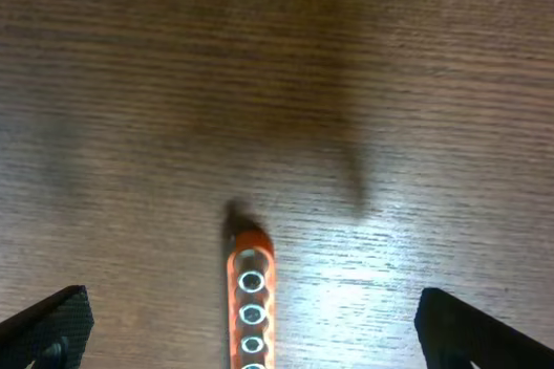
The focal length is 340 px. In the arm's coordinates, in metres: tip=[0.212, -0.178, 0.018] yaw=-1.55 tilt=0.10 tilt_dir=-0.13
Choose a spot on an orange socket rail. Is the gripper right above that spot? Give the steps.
Orange socket rail: pixel (251, 265)
Spot straight below the gripper: (248, 279)
Gap right in the image ≈ 0.001 m
Gap up in the image ≈ 0.003 m
Image right, in the arm's axes = (cos(yaw), sin(yaw)) = (cos(-1.55), sin(-1.55)) = (0.021, -1.000)
Image up, in the arm's axes = (-sin(yaw), cos(yaw)) = (1.000, 0.021)
Move = gap right * image right + gap up * image up = 0.001 * (0.021, -1.000) + 0.003 * (1.000, 0.021) = (0.003, -0.001) m
Target = tip + move = (0.212, -0.178) + (0.003, -0.001) = (0.215, -0.179) m
Length of the move = sqrt(0.003^2 + (-0.001)^2) = 0.003 m
Lined up (within 0.02 m)? 0.003 < 0.02, so yes
